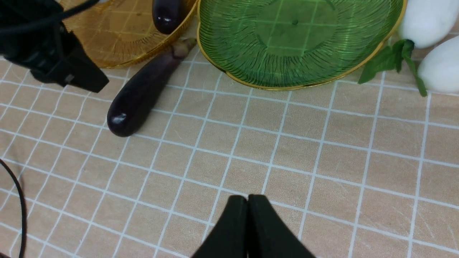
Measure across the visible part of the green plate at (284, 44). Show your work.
Actual size ≈ 20.4 cm
Opposite edges: (199, 44), (383, 44)
Size in the image = 383 - 199 = 184 px
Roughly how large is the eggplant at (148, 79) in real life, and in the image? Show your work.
Actual size ≈ 14.2 cm
Opposite edges: (114, 133), (172, 44)
Size in the image = sqrt((172 - 114)^2 + (133 - 44)^2) = 106 px
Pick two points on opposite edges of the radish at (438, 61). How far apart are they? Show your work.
Actual size ≈ 4.3 cm
Opposite edges: (438, 46), (438, 91)
Size in the image = 91 - 46 = 45 px
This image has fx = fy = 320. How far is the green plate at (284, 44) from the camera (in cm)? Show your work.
Distance from the camera = focal length * actual size / size in the image = 320 * 20.4 / 184 = 35.5 cm
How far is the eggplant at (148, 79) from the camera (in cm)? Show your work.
Distance from the camera = focal length * actual size / size in the image = 320 * 14.2 / 106 = 42.9 cm
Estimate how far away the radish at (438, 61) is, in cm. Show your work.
Distance from the camera = focal length * actual size / size in the image = 320 * 4.3 / 45 = 30.6 cm
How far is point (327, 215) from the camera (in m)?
0.31
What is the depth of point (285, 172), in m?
0.34
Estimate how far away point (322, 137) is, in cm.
34.1
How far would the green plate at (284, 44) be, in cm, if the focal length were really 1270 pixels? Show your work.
Distance from the camera = focal length * actual size / size in the image = 1270 * 20.4 / 184 = 140.8 cm
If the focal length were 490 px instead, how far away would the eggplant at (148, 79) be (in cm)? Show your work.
Distance from the camera = focal length * actual size / size in the image = 490 * 14.2 / 106 = 65.6 cm
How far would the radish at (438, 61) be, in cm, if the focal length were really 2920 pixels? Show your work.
Distance from the camera = focal length * actual size / size in the image = 2920 * 4.3 / 45 = 279.0 cm
